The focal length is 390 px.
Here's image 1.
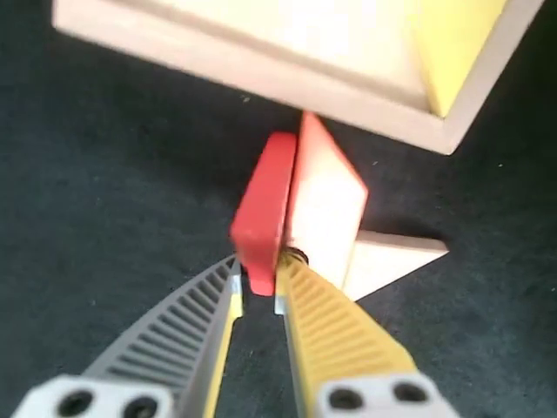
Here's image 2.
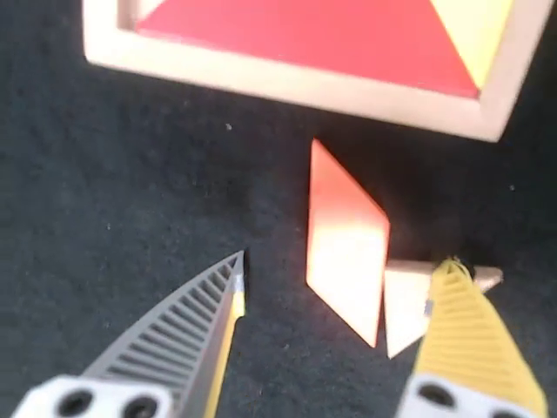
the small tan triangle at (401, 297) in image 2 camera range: 14 cm
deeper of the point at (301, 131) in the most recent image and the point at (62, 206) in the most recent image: the point at (62, 206) in the most recent image
